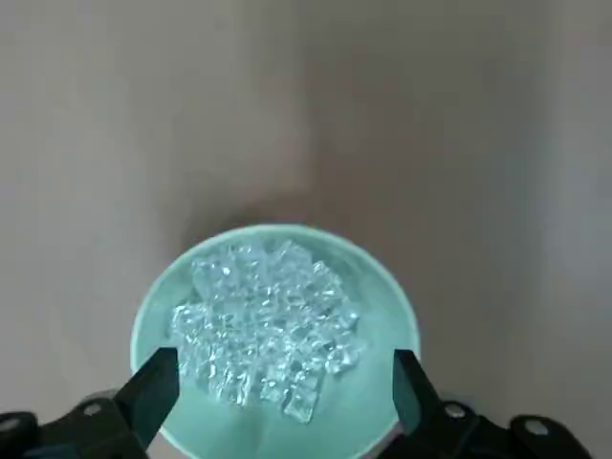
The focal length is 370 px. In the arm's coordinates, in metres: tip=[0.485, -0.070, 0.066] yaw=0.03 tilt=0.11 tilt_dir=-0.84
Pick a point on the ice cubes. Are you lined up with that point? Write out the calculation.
Ice cubes: pixel (267, 316)
Going straight down, the gripper lands at: (288, 307)
Error right in the picture ≈ -0.011 m
Error up in the picture ≈ -0.005 m
Picture right, in the arm's axes = (cos(yaw), sin(yaw)) = (cos(0.03), sin(0.03)) = (1.000, 0.030)
Picture up, in the arm's axes = (-sin(yaw), cos(yaw)) = (-0.030, 1.000)
Move = error right × picture right + error up × picture up = -0.011 × (1.000, 0.030) + (-0.005) × (-0.030, 1.000) = (-0.011, -0.005) m
Goal = tip + move = (0.485, -0.070) + (-0.011, -0.005) = (0.474, -0.075) m
Length of the move = √((-0.011)² + (-0.005)²) = 0.012 m
Lined up (within 0.02 m)? 0.012 < 0.02, so yes
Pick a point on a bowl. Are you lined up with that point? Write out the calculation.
Bowl: pixel (382, 420)
Going straight down, the gripper lands at: (288, 307)
Error right in the picture ≈ 0.045 m
Error up in the picture ≈ -0.044 m
Picture right, in the arm's axes = (cos(yaw), sin(yaw)) = (cos(0.03), sin(0.03)) = (1.000, 0.030)
Picture up, in the arm's axes = (-sin(yaw), cos(yaw)) = (-0.030, 1.000)
Move = error right × picture right + error up × picture up = 0.045 × (1.000, 0.030) + (-0.044) × (-0.030, 1.000) = (0.046, -0.043) m
Goal = tip + move = (0.485, -0.070) + (0.046, -0.043) = (0.531, -0.113) m
Length of the move = √(0.046² + (-0.043)²) = 0.063 m
Lined up (within 0.02 m)? 0.063 ≥ 0.02, so no
